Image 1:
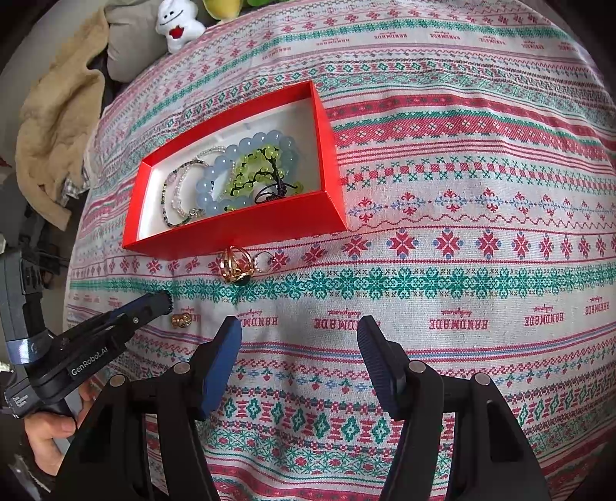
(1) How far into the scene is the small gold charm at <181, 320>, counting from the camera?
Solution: 19.6 cm
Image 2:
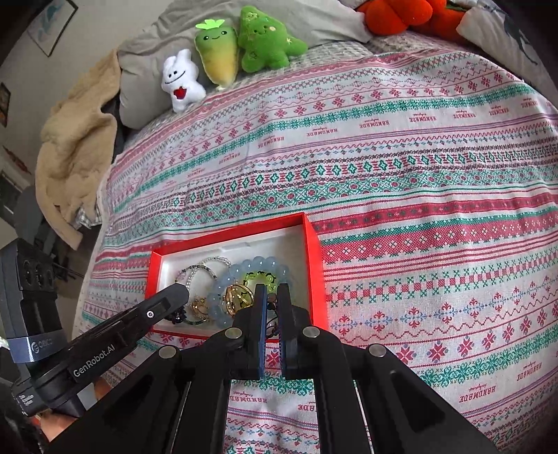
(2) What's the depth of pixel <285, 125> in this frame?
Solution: 28.2 cm
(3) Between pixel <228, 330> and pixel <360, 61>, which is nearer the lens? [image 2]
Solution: pixel <228, 330>
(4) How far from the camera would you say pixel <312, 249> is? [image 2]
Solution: 16.4 cm
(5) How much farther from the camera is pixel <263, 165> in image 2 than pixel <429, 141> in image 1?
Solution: 12.6 cm
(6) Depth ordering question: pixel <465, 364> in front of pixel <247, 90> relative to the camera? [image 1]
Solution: yes
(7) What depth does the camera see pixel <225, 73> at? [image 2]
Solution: 44.1 cm
